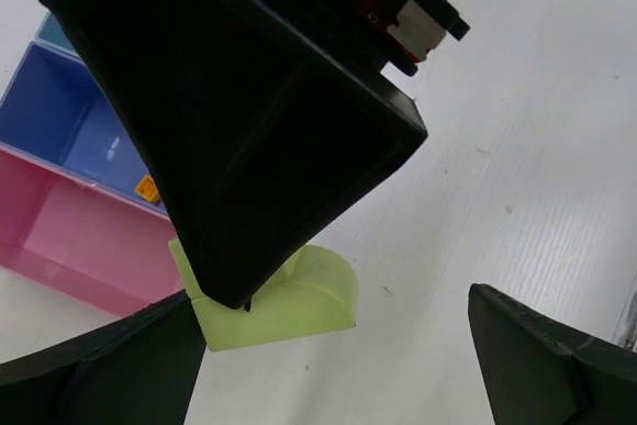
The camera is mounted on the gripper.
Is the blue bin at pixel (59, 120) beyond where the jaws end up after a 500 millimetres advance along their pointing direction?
Nope.
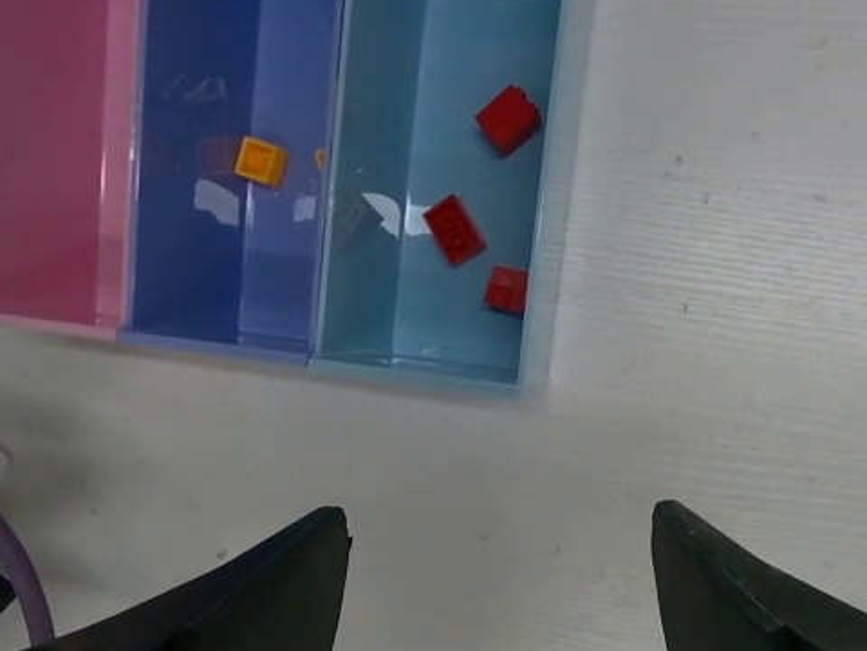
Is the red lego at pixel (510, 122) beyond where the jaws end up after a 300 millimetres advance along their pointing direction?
Nope.
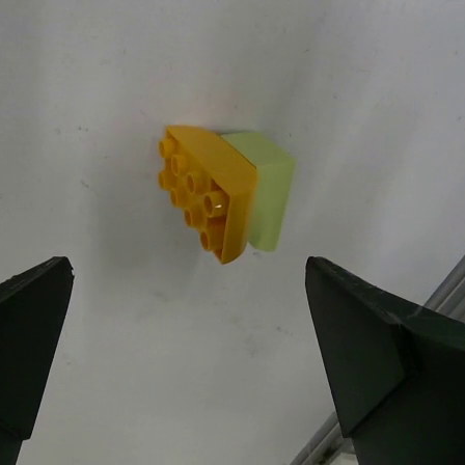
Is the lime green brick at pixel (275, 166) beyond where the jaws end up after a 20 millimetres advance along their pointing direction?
Yep.
